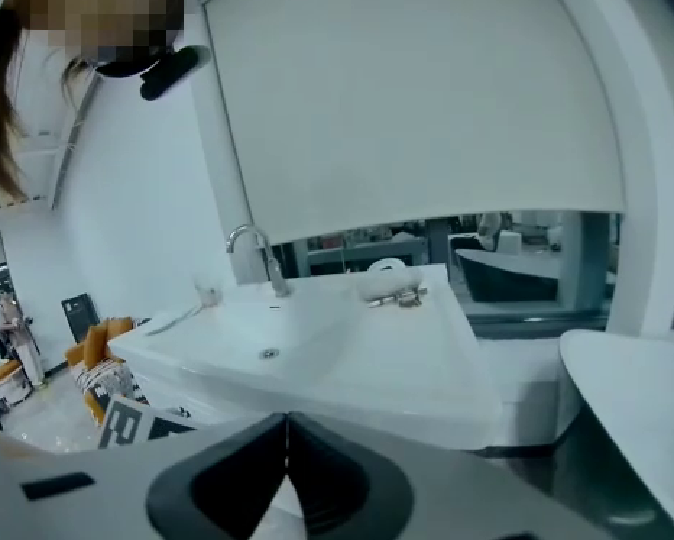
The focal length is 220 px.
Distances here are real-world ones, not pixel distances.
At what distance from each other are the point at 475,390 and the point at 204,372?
0.388 metres

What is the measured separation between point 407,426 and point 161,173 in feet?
4.331

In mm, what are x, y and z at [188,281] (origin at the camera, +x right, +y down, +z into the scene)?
(-758, 44, 958)

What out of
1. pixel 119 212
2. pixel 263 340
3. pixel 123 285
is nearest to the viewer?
pixel 263 340

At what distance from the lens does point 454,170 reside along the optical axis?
694mm

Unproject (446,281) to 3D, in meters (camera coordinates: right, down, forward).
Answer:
(0.292, 0.026, 0.572)

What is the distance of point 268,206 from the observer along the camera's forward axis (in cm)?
93.0

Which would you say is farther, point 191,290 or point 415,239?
point 415,239

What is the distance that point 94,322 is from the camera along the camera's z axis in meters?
1.668

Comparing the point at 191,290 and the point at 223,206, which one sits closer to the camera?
the point at 223,206

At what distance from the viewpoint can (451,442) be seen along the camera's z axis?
18.9 centimetres

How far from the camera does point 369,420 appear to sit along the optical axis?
0.715ft

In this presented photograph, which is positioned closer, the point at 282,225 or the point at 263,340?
the point at 263,340

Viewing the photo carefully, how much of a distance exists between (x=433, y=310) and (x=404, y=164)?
53.3cm

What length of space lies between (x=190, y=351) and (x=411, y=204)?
0.884 m

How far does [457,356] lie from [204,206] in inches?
38.71

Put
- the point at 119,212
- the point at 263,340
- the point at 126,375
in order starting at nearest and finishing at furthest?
1. the point at 263,340
2. the point at 126,375
3. the point at 119,212

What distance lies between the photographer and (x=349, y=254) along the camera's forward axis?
4.896 feet

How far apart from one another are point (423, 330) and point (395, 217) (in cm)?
51.3

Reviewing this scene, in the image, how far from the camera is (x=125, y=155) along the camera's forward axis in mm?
903

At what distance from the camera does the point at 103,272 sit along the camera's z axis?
1357 mm

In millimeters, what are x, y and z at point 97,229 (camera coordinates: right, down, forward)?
(-2068, -449, 1232)

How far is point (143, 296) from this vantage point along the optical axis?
1160mm
